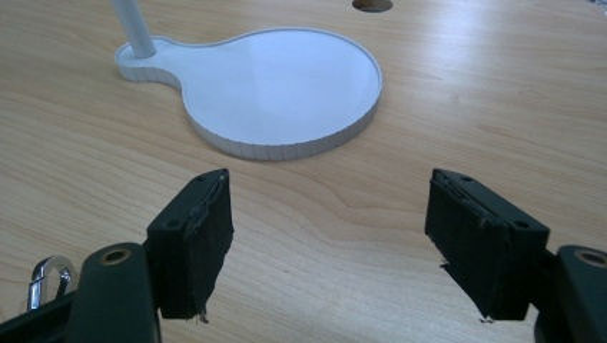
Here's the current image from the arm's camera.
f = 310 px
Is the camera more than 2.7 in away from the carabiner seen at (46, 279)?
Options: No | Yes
Yes

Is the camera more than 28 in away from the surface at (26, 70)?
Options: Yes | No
No

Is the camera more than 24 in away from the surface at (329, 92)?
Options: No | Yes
No

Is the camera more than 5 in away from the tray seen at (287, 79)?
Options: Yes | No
Yes

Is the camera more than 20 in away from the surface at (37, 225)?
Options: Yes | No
No

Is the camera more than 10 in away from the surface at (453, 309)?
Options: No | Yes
No

